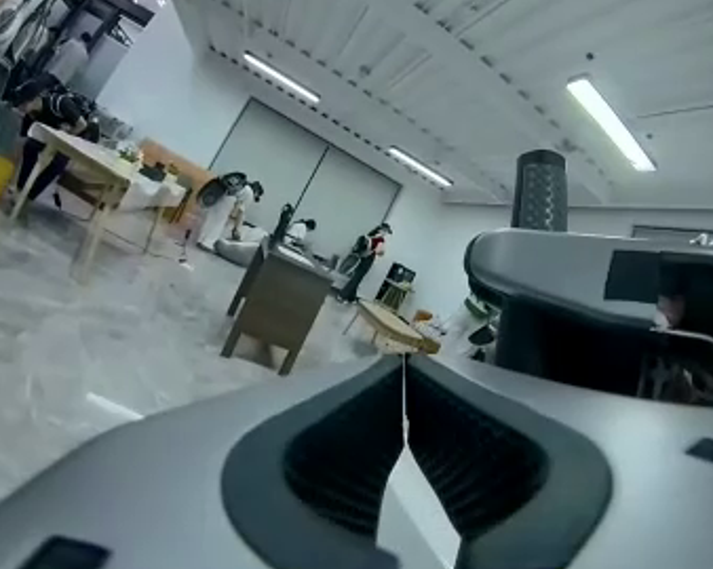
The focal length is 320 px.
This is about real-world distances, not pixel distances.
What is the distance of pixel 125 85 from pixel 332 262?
14.719 feet

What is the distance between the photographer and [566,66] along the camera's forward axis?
169.3 centimetres

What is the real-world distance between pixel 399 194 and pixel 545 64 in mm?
3399

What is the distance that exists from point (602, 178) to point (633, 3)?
2350 mm

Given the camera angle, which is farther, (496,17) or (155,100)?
(155,100)

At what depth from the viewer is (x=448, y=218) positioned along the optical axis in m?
5.762

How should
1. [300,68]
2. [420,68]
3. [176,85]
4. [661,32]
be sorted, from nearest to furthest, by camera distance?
[661,32]
[420,68]
[300,68]
[176,85]

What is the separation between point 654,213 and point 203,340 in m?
4.522

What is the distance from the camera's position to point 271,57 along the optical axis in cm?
352.0

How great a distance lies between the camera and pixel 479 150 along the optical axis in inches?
152.83

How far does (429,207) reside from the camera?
17.381 feet

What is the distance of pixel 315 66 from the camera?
350.6cm

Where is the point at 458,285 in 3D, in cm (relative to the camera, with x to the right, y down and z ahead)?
(160.2, 5.5, 493.1)

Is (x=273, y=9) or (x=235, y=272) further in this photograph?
(x=235, y=272)

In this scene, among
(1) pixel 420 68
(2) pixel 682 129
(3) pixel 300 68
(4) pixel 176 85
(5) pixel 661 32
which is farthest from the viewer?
(4) pixel 176 85

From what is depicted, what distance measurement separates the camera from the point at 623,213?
3009 millimetres

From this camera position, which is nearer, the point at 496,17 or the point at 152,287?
the point at 496,17

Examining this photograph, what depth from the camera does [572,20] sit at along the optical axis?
1278 millimetres

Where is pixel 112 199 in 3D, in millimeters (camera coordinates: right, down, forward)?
(-1496, -432, 1692)

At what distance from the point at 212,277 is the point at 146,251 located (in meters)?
0.733

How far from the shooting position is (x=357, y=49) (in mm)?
2821

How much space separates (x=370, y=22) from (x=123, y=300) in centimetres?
302.8

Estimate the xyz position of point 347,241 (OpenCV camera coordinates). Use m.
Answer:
(-0.165, -0.706, 5.292)
